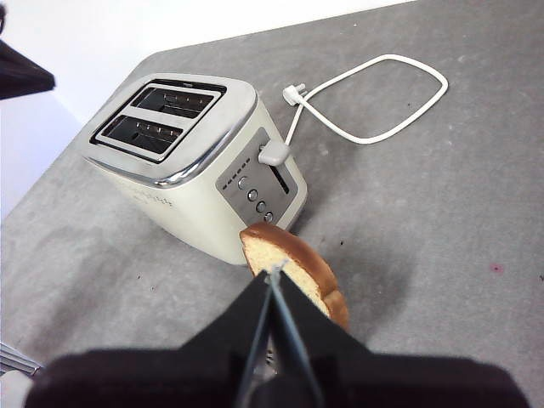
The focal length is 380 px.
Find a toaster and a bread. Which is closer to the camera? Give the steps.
Toaster: pixel (178, 139), depth ≈ 38.2 cm
Bread: pixel (269, 244), depth ≈ 32.0 cm
Comparison: 32.0 < 38.2
Answer: bread
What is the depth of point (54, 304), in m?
0.600
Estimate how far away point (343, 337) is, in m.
0.086
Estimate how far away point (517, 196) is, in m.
0.401
